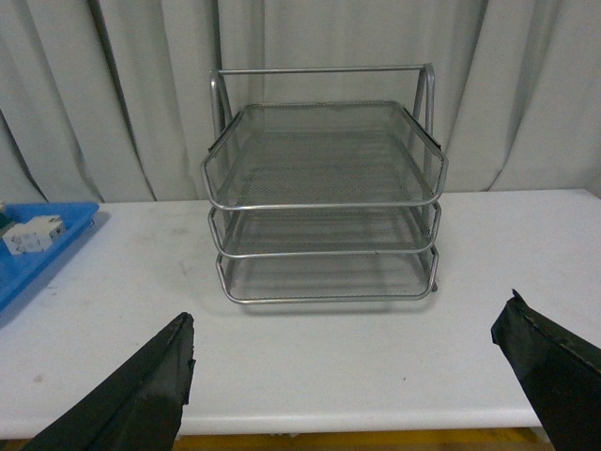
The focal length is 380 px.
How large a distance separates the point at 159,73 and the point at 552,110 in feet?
2.182

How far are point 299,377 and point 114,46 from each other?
1.816 feet

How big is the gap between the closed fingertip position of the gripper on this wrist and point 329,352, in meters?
0.335

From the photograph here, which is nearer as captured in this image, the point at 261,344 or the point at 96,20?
the point at 261,344

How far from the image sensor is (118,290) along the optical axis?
1.697 feet

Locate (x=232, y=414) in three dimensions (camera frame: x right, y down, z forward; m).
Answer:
(-0.066, 0.178, 0.357)

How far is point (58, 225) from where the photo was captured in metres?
0.602

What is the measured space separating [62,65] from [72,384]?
1.585ft

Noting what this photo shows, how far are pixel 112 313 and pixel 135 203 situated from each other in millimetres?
303

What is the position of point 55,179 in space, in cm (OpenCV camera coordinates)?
(-46.9, -9.6, 70.9)

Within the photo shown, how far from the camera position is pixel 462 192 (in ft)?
2.404

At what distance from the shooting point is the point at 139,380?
73 mm

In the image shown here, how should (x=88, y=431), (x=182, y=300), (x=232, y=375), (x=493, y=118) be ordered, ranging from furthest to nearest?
(x=493, y=118)
(x=182, y=300)
(x=232, y=375)
(x=88, y=431)

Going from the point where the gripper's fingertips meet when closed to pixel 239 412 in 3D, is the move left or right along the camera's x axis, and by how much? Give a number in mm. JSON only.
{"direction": "left", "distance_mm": 67}

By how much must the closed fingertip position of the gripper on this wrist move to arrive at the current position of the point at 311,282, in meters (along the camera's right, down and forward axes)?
(0.007, 0.049, 0.414)

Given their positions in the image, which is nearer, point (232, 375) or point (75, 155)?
point (232, 375)

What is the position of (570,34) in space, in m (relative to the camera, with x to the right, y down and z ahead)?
(0.413, -0.300, 0.568)

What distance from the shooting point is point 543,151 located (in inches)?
26.85

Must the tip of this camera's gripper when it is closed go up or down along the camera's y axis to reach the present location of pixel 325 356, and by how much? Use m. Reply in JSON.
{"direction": "down", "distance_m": 0.117}

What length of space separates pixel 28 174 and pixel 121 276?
36.7 cm

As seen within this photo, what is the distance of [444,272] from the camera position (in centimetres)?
53.1

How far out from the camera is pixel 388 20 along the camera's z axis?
57.7 centimetres

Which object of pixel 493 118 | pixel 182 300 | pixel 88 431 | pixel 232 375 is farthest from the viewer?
pixel 493 118

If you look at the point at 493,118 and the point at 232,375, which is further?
the point at 493,118

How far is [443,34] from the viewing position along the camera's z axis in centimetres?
58.6

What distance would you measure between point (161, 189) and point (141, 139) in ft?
0.338

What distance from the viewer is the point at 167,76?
60.8 cm
